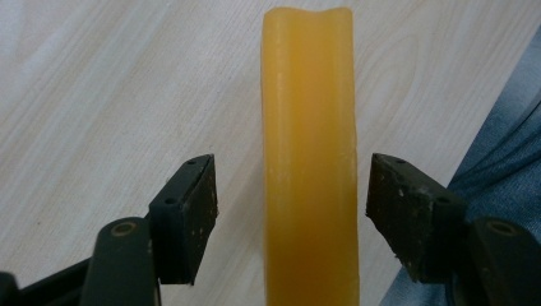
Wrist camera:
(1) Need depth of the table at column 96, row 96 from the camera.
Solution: About 15 centimeters
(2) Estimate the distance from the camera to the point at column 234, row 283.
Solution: About 15 centimeters
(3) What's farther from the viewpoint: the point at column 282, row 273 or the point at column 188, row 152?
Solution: The point at column 188, row 152
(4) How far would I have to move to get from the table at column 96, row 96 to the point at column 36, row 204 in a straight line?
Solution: About 7 centimeters
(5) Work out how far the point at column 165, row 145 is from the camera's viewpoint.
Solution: About 15 centimeters
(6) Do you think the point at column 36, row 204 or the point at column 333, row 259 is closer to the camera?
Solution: The point at column 333, row 259
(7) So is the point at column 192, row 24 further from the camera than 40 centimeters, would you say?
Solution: No
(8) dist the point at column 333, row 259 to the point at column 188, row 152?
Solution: About 11 centimeters
